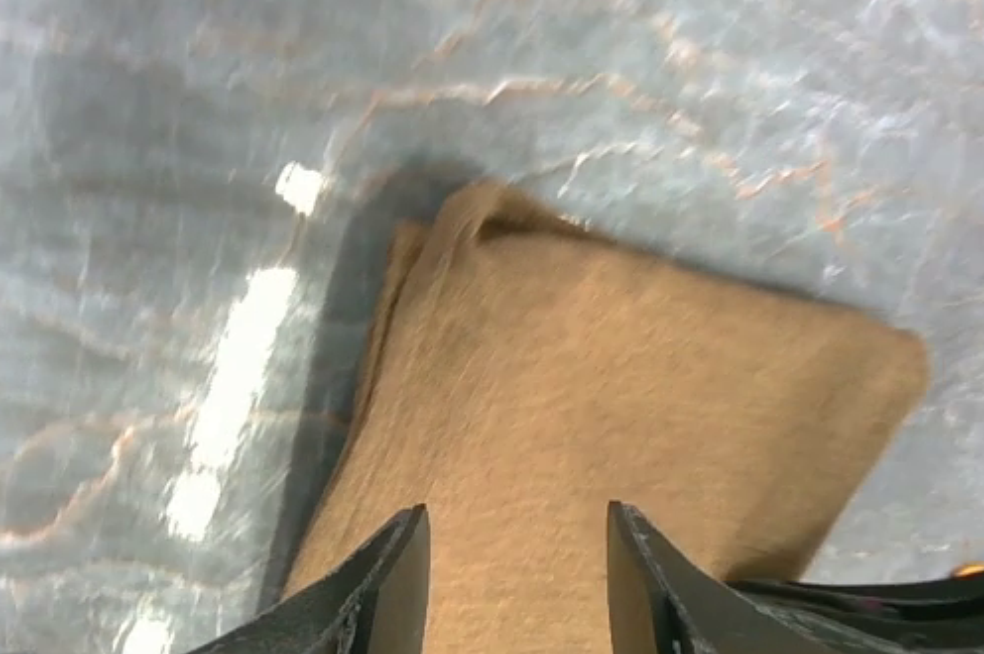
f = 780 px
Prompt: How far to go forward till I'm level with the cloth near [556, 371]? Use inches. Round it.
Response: 3

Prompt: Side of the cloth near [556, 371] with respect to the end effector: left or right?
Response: right

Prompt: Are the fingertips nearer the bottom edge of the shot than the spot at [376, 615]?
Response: no

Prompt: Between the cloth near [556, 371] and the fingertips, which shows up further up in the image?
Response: the cloth near [556, 371]

